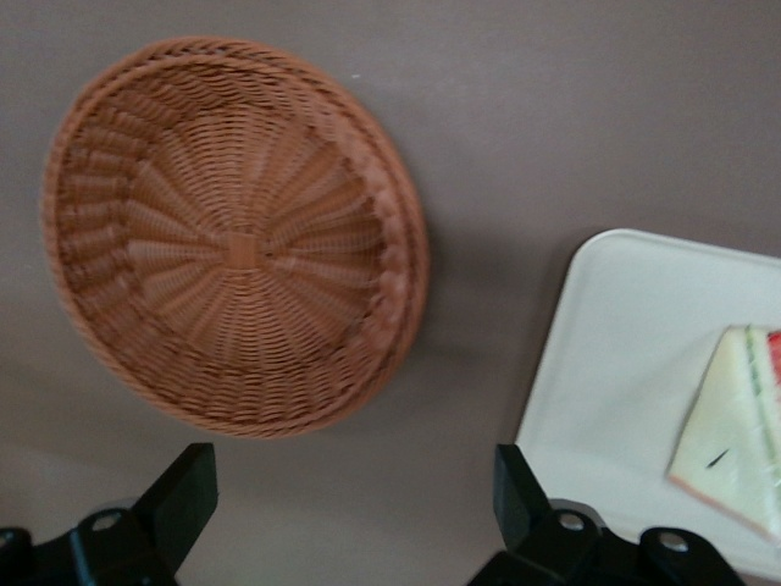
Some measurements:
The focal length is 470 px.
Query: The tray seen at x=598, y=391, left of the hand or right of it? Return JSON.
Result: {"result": "right"}
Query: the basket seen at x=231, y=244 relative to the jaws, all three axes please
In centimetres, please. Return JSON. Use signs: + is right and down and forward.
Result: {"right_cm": -11.8, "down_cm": -5.9, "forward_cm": 23.3}
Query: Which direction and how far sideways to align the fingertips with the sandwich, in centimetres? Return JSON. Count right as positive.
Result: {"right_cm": 29.1}
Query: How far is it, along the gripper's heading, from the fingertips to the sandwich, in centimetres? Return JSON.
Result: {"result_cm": 20.6}
